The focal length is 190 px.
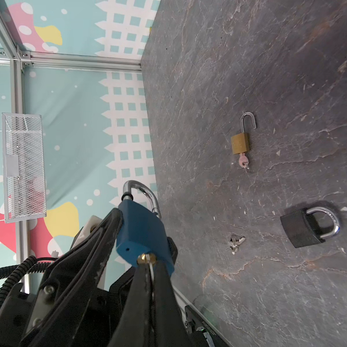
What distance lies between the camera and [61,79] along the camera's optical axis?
645 millimetres

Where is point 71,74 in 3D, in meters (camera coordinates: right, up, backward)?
(-0.372, 0.339, -0.661)

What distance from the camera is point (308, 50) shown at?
7.74 inches

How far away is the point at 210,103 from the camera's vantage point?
0.34m

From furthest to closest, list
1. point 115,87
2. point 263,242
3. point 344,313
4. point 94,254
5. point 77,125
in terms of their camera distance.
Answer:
point 115,87, point 77,125, point 263,242, point 344,313, point 94,254

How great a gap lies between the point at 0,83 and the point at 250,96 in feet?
2.48

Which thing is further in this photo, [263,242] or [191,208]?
[191,208]

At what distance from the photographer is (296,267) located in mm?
234

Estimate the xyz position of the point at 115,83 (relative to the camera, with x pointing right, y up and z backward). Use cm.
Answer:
(-22.5, 33.0, -72.4)

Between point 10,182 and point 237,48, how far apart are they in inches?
20.83

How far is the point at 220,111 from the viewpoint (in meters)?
0.32

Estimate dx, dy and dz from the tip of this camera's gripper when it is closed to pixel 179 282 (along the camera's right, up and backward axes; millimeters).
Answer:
(24, -229, -446)

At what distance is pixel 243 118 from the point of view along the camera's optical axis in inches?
10.66

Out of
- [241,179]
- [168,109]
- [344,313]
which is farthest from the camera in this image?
[168,109]

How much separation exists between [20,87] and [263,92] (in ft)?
2.31

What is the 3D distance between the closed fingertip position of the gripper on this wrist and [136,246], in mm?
16

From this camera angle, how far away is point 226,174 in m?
0.32

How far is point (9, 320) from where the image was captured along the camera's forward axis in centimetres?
10.5

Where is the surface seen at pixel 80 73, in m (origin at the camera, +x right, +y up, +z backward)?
(-0.344, 0.347, -0.675)

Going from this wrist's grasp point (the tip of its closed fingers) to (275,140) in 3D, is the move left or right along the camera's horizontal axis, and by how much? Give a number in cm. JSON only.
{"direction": "right", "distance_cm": 12.8}

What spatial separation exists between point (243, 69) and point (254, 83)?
28 mm

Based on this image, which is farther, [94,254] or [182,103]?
[182,103]

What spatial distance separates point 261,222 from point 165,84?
1.271 ft

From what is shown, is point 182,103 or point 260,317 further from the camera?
point 182,103

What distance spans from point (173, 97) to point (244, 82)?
22.6 cm

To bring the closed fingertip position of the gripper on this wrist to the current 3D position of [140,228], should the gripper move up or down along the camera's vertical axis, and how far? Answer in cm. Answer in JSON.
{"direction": "up", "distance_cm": 1.7}

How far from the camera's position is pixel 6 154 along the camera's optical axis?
425 millimetres
